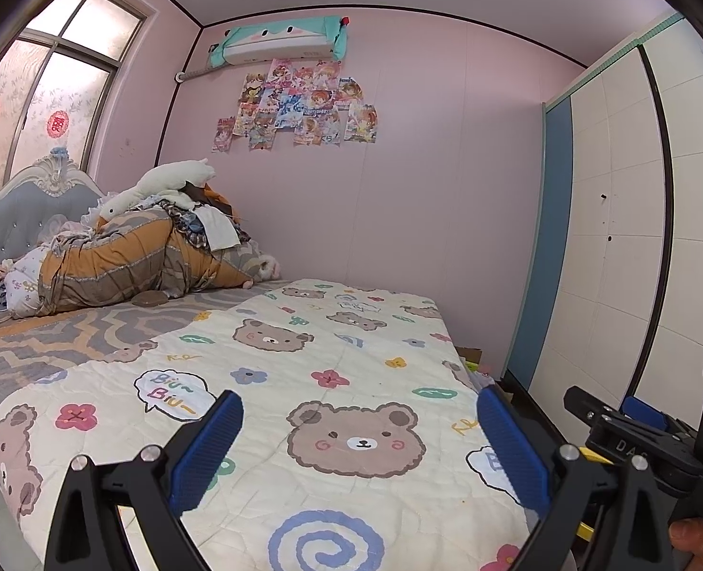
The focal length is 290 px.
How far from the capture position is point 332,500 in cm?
28.1

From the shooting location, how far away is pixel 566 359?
1139mm

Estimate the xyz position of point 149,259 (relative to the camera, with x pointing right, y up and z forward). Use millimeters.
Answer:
(-847, 126, 1017)

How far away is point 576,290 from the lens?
3.795ft

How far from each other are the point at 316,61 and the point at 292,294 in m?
1.749

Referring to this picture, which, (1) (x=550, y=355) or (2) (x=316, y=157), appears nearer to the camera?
(1) (x=550, y=355)

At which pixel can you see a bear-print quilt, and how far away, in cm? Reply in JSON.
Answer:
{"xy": [340, 367], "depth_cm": 69.0}

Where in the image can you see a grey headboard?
[21,209]

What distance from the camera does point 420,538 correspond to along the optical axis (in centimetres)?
22.5

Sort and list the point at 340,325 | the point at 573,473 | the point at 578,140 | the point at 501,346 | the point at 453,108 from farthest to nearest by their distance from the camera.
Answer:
the point at 501,346 → the point at 453,108 → the point at 578,140 → the point at 340,325 → the point at 573,473

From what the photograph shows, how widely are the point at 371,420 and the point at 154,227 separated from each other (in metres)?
1.155

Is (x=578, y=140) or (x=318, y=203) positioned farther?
(x=318, y=203)

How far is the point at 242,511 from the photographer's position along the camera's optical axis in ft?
0.771

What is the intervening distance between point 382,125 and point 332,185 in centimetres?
54.0

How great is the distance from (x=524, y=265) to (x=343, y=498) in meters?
1.913

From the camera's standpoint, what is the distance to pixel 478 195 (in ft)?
5.647

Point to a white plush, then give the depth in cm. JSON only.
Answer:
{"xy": [165, 178], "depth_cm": 130.2}

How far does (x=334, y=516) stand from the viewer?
0.255 m

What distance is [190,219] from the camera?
1.252 meters

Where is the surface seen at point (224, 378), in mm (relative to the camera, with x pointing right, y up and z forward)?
(-258, -184, 531)
